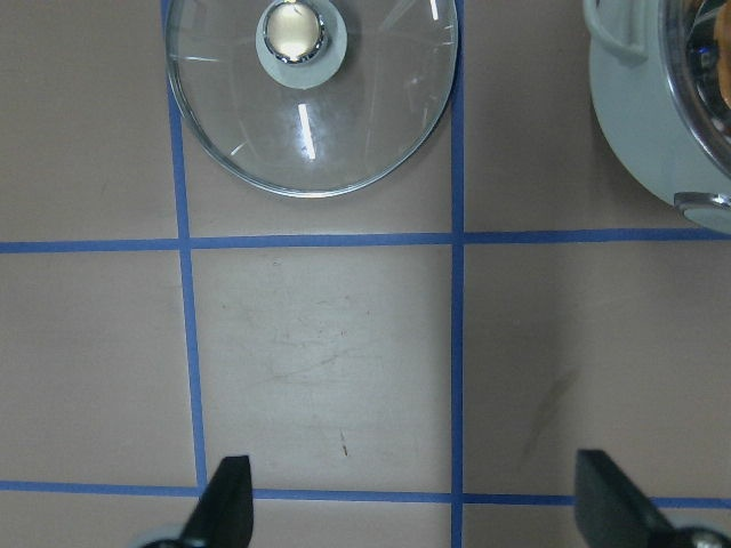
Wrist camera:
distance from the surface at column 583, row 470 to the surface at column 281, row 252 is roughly 14.0 in
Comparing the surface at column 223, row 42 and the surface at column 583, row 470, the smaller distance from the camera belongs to the surface at column 583, row 470.
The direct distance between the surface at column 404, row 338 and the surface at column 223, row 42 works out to 11.5 in.
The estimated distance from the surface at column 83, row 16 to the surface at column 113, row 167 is 5.0 in.
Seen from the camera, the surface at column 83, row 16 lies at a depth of 17.4 in.
